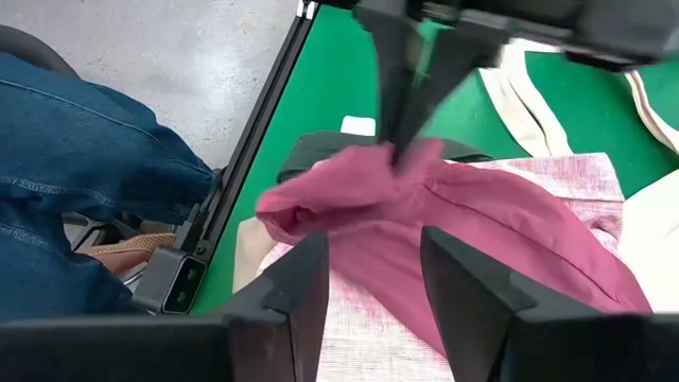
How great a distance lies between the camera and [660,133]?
0.355 metres

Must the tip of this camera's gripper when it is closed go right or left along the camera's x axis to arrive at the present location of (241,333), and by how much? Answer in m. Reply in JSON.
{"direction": "left", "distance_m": 0.024}

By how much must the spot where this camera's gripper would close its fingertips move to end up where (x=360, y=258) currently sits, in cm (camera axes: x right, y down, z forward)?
(0.4, 2.4, 11.1)

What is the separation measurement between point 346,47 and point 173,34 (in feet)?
4.595

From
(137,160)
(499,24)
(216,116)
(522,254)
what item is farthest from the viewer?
(216,116)

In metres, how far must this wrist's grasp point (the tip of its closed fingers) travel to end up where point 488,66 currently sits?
0.109

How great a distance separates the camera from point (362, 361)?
0.191 metres

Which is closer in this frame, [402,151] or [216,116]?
[402,151]

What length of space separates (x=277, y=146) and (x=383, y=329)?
21.4cm

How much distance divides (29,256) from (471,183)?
56.5cm

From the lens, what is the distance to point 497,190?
0.225 meters

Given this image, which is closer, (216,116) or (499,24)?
(499,24)

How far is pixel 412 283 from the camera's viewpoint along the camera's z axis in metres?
0.206

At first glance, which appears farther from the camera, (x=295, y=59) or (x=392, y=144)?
(x=295, y=59)

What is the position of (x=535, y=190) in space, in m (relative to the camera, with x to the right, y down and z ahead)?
(0.126, -0.001, 0.219)

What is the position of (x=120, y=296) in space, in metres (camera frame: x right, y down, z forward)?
(-0.362, 0.175, 0.569)

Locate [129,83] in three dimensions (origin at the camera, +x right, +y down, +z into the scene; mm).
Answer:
(-843, -440, 1389)

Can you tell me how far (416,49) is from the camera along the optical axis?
0.172 metres

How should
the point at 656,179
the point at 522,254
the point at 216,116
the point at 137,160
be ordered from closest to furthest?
the point at 522,254 → the point at 656,179 → the point at 137,160 → the point at 216,116

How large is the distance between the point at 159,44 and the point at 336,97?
1.430 m

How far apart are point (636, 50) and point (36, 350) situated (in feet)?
0.614

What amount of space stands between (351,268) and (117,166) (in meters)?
0.433

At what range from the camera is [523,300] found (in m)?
0.065

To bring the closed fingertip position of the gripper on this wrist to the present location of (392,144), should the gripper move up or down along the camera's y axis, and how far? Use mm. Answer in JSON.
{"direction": "up", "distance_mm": 45}

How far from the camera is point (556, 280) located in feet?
0.676

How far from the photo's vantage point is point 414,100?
0.183 metres

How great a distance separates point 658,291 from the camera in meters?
0.306
